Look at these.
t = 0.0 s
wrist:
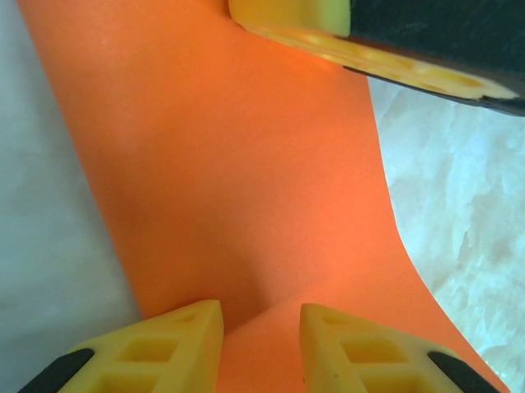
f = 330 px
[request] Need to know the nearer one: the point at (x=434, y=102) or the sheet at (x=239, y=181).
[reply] The sheet at (x=239, y=181).
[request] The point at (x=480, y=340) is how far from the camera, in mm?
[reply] 193 mm.
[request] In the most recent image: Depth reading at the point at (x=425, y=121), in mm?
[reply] 129 mm.
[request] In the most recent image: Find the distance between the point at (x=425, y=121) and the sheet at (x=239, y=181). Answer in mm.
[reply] 85 mm.
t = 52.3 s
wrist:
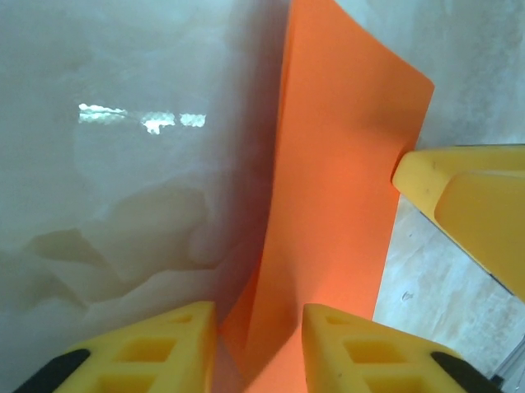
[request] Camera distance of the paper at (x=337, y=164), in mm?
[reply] 113 mm.
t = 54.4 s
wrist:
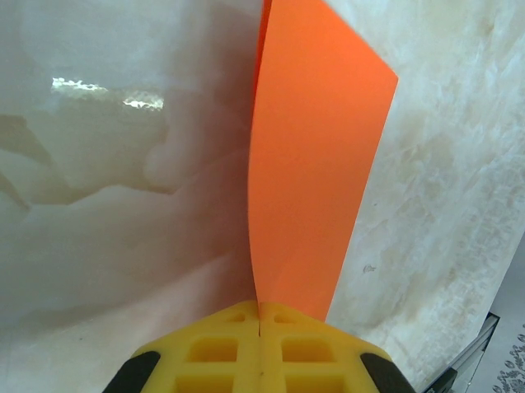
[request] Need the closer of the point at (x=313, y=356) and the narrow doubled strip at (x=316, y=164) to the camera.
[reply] The point at (x=313, y=356).
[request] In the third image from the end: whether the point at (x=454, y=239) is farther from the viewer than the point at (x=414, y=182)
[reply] Yes.
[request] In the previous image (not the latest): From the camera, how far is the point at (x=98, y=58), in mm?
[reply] 63 mm.
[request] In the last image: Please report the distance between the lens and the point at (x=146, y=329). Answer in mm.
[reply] 103 mm.
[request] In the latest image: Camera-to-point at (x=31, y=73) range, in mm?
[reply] 64 mm.
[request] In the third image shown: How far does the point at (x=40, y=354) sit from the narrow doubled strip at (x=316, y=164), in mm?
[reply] 101 mm.
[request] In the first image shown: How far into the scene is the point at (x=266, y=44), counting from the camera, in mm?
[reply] 86 mm.
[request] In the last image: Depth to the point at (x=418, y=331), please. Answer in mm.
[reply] 303 mm.
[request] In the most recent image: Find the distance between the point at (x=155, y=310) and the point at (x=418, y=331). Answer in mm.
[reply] 284 mm.
